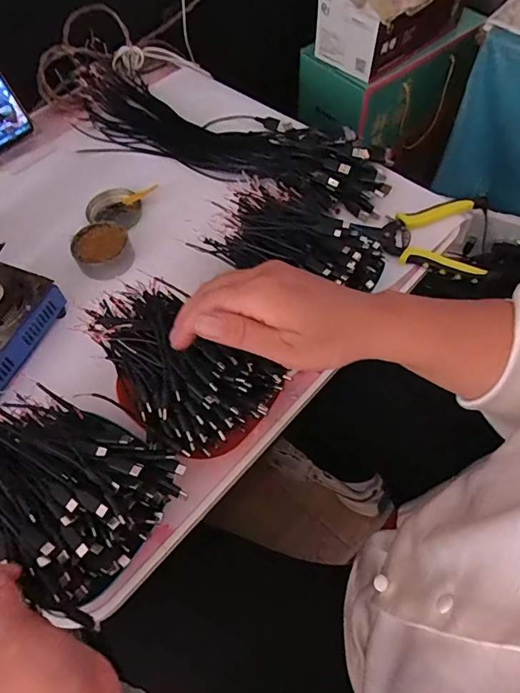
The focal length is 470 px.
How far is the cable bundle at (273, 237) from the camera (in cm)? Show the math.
Opposite edges: (216, 204), (378, 282)
Actual size parallel to the image plane ≈ 18.3 cm
Size in pixels = sqrt((378 - 216)^2 + (282 - 204)^2) = 180 px
Distance from the camera = focal length * actual size / size in pixels = 470 * 18.3 / 180 = 47.8 cm
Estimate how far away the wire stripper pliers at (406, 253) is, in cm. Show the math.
Opposite edges: (350, 226), (487, 273)
Actual size parallel to the image plane ≈ 16.7 cm
Size in pixels = sqrt((487 - 350)^2 + (273 - 226)^2) = 145 px
Distance from the camera = focal length * actual size / size in pixels = 470 * 16.7 / 145 = 54.1 cm
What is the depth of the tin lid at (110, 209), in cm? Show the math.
Opposite edges: (85, 209), (142, 209)
Actual size parallel to the image plane ≈ 7.0 cm
Size in pixels = 142 - 85 = 57 px
Distance from the camera = focal length * actual size / size in pixels = 470 * 7.0 / 57 = 57.7 cm
